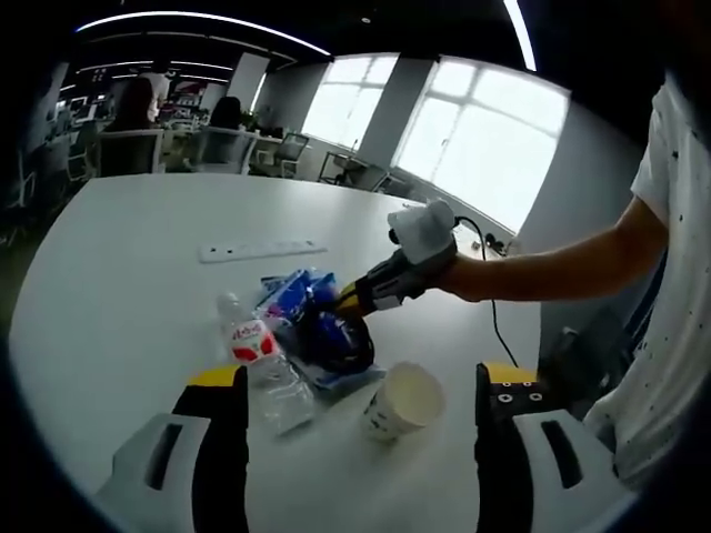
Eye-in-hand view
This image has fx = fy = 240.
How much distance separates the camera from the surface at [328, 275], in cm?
35.8

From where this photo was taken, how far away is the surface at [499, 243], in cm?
142.5

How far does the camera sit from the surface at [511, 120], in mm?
1745

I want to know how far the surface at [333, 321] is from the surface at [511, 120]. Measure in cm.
269.9

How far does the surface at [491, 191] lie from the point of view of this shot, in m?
2.064

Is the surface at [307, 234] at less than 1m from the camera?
Yep.

